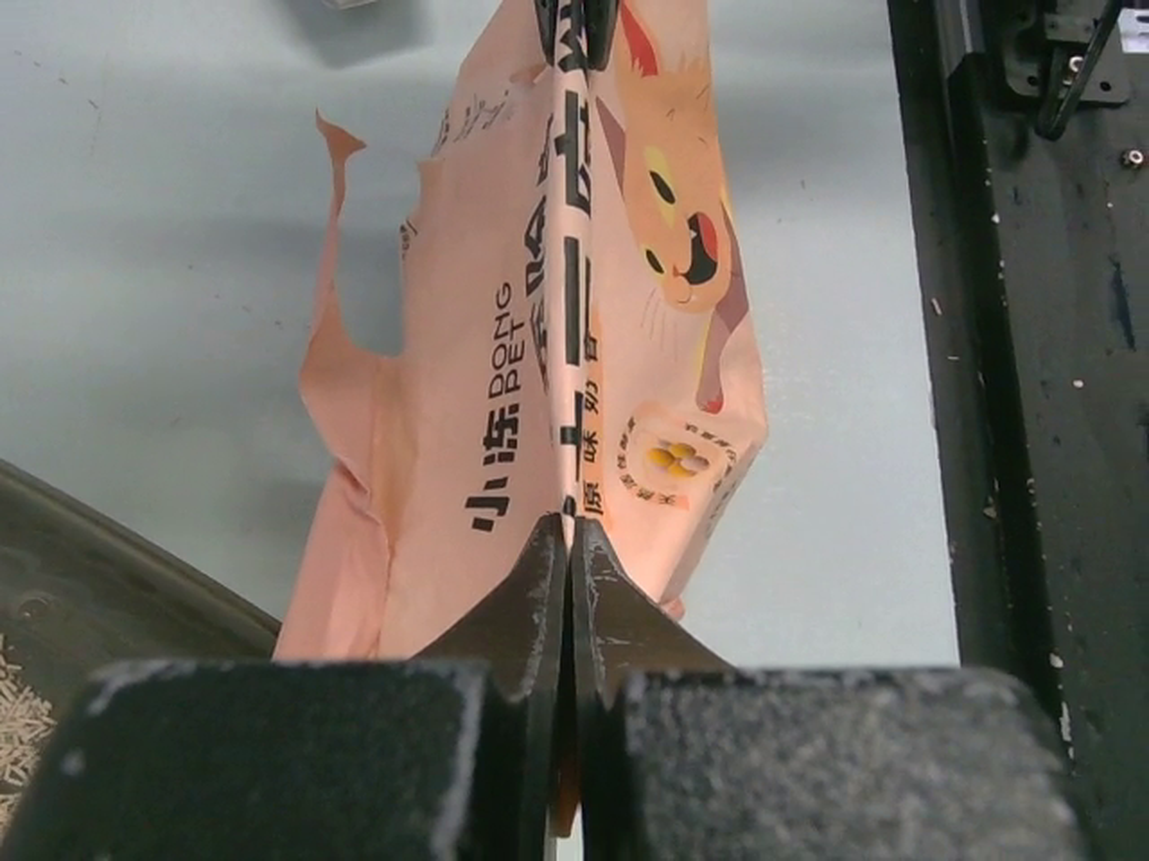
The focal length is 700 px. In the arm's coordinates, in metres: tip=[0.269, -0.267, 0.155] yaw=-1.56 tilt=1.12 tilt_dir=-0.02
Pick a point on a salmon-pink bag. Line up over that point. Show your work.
Salmon-pink bag: at (577, 375)
Where the gripper would land: (571, 519)
Gap right in the image: about -0.001 m
Gap up in the image: about 0.025 m
Image right, in the arm's axes = (cos(yaw), sin(yaw)) = (cos(-1.56), sin(-1.56)) = (0.011, -1.000)
Image up, in the arm's axes = (-sin(yaw), cos(yaw)) = (1.000, 0.011)
Move = gap right * image right + gap up * image up = -0.001 * (0.011, -1.000) + 0.025 * (1.000, 0.011) = (0.025, 0.001) m
New position = tip + move = (0.269, -0.267) + (0.025, 0.001) = (0.294, -0.266) m
Length of the move = sqrt(0.025^2 + 0.001^2) = 0.025 m
Lined up to begin with (within 0.02 m)? 0.025 >= 0.02, so no
